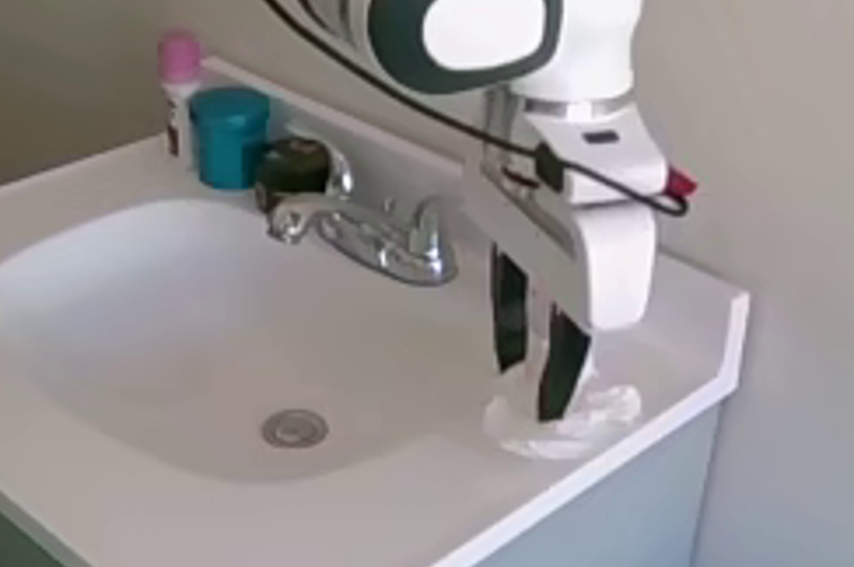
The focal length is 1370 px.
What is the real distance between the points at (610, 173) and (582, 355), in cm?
14.1
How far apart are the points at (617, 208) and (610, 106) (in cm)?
6.3
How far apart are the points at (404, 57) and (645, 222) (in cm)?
16.8
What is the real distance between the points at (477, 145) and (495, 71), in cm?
17.0
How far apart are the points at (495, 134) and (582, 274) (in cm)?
10.5
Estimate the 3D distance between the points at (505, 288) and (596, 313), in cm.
14.3
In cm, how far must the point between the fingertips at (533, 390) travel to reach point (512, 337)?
4.2
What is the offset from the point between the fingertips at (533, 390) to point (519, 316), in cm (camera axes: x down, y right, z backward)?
-5.1, -0.9, -0.8
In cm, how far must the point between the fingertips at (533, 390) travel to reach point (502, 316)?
5.5
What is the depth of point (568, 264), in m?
0.810
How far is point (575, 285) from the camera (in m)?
0.805
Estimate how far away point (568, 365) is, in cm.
87.2
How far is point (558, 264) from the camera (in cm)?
82.3
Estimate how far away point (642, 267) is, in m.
0.792
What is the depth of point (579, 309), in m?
0.805
